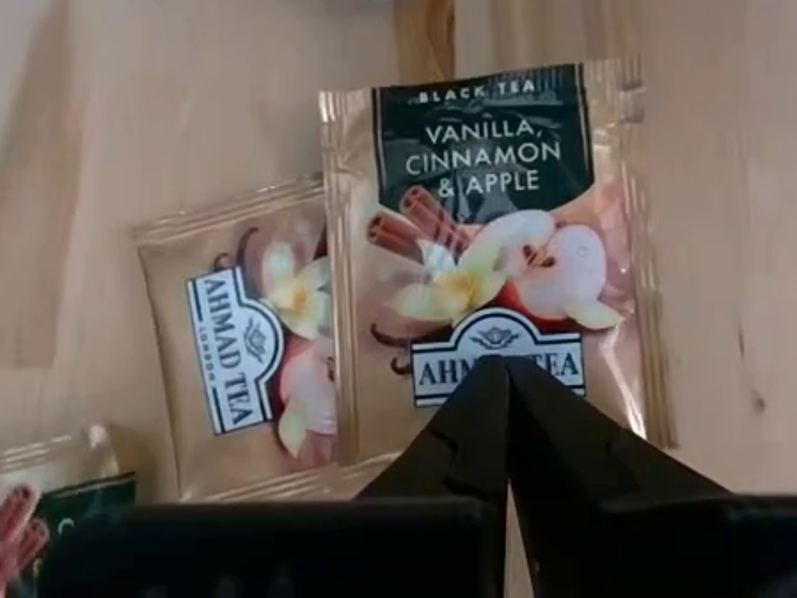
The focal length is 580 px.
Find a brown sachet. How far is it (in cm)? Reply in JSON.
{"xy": [231, 254], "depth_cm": 11.4}
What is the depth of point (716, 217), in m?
0.11
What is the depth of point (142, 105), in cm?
12.9
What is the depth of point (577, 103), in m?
0.11
